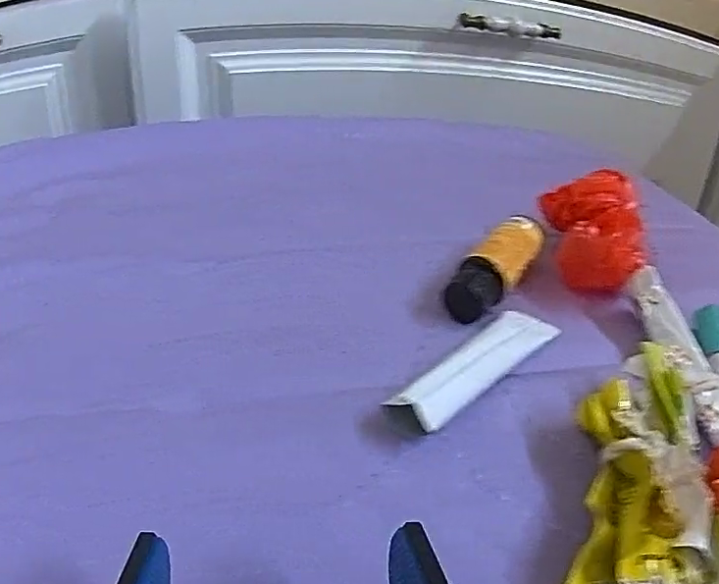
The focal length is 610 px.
Between the spot at (223, 246) and the spot at (265, 449), which is at greater depth?
=> the spot at (223, 246)
camera to the spot at (497, 52) distance pls
Use mm. Roughly is fine.
=> around 626 mm
Which is nearer to us in this shot, the spot at (23, 539) or the spot at (615, 438)?
=> the spot at (23, 539)
the depth at the spot at (64, 316), in mm? Roughly is fine.
=> around 223 mm
Estimate how far from the lens the spot at (192, 225) is. Use mm. Roughly is fine.
=> around 292 mm
Distance from the spot at (615, 438) to the spot at (265, 449), in mm? Roughly is fine.
=> around 109 mm
